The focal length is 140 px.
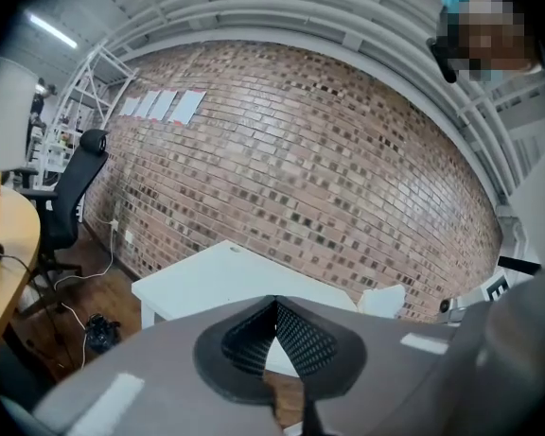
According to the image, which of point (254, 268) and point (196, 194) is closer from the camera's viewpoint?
point (254, 268)

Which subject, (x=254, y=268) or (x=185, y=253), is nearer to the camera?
(x=254, y=268)

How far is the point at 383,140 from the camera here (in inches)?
29.63

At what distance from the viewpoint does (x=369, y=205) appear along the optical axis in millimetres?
771

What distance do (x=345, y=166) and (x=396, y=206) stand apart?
438 millimetres

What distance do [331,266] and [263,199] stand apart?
1.865ft

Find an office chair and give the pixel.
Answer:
(69, 186)

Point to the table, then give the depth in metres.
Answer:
(207,277), 0.402 metres

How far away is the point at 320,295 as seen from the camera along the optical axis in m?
0.608

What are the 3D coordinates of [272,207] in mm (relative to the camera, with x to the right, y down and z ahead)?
(3, -59, 805)

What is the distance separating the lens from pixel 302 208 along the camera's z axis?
0.795 m

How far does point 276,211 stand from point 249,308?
28.58 inches

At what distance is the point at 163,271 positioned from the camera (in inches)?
12.55

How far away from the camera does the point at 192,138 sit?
2.721 ft

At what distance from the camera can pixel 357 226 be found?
0.778 m

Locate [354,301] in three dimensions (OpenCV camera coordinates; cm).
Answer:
(54.6, 55.0, 78.3)

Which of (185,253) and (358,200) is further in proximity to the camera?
(185,253)

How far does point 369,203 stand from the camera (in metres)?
0.770

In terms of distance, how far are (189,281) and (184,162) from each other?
817mm
